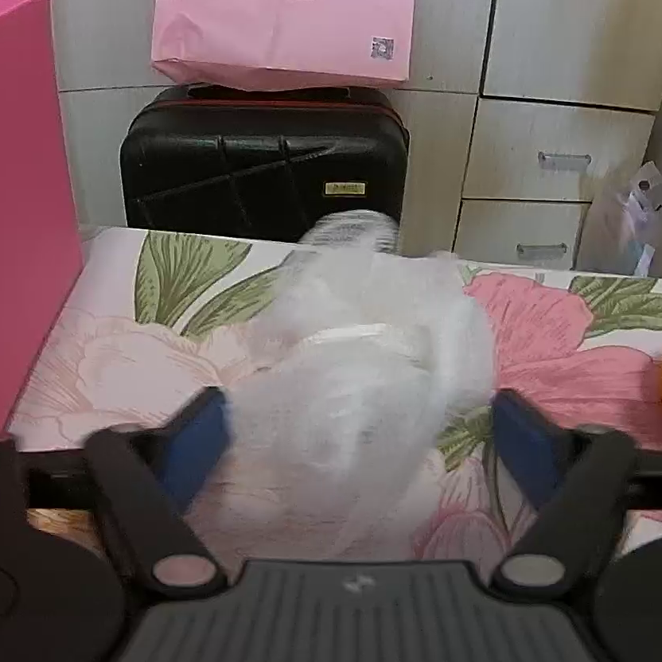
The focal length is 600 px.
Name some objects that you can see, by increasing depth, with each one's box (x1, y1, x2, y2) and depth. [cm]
1. clear plastic bag: [230, 219, 494, 555]; 12.8 cm
2. black suitcase: [120, 85, 409, 242]; 66.7 cm

